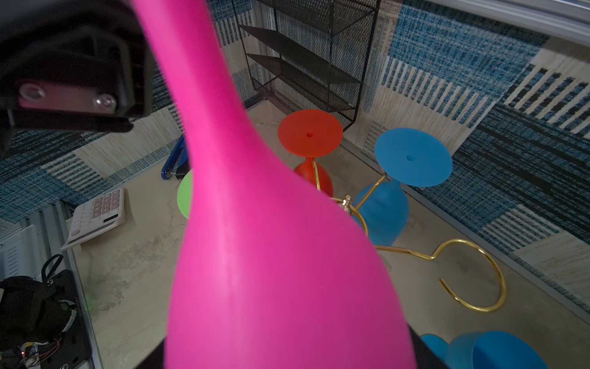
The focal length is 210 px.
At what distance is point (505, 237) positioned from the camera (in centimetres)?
46.0

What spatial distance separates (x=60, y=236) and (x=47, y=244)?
0.091 ft

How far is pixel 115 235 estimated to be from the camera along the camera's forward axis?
516mm

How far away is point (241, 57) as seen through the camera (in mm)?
700

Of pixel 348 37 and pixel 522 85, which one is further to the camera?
pixel 348 37

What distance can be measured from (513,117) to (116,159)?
3.073 feet

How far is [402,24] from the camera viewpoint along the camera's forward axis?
1.295 feet

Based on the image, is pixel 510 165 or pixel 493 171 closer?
pixel 510 165

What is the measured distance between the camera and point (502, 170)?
0.400 m

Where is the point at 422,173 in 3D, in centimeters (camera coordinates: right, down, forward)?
(13.0, -0.8, 20.7)

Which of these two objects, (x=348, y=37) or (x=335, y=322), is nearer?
(x=335, y=322)

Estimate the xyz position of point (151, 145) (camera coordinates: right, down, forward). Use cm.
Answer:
(-45.0, -11.1, 66.7)

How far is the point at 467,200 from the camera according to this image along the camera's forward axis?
1.579 feet

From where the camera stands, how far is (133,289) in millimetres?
447

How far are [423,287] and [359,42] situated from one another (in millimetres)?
517

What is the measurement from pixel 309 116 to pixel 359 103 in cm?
37.3

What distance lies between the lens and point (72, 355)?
0.388 metres
